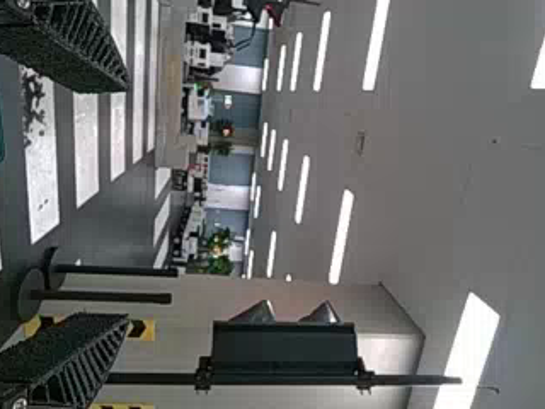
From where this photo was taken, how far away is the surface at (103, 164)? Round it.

360 cm or so.

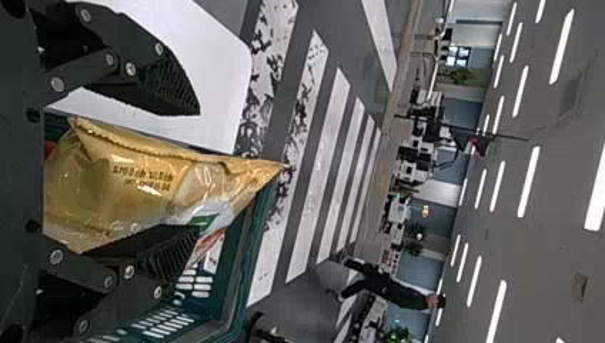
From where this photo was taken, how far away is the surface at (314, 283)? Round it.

417 cm or so.

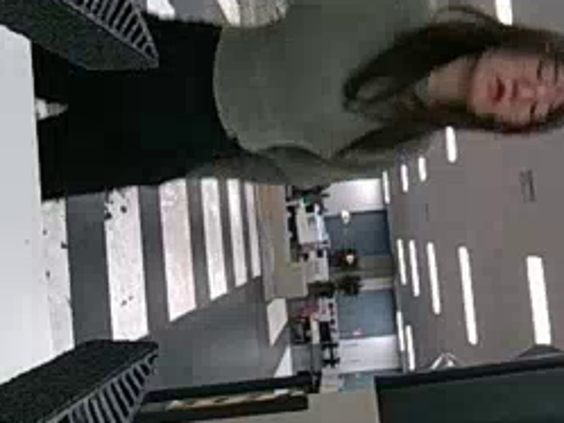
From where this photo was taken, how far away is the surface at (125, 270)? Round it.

259 cm or so.

